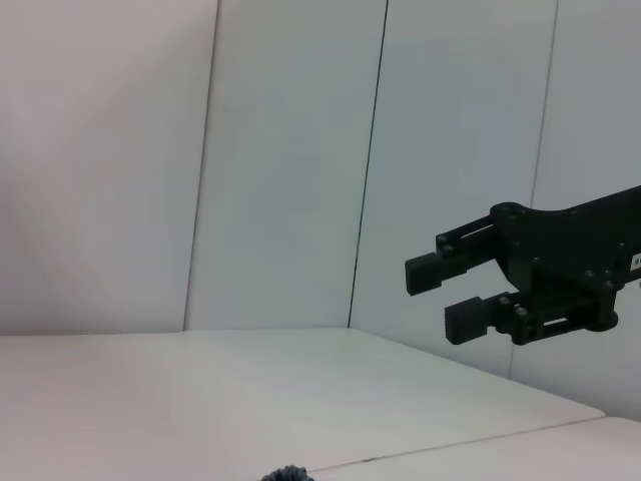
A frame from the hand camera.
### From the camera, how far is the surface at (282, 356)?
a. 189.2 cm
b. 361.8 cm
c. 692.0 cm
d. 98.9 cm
d.

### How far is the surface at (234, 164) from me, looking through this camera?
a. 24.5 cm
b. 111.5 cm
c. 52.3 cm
b.

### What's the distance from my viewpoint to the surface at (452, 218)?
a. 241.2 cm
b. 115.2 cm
b.

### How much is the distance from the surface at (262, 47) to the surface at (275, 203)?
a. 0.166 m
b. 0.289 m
b.

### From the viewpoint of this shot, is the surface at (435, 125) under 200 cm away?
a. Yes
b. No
a.

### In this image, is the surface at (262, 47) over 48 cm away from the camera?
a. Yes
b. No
a.

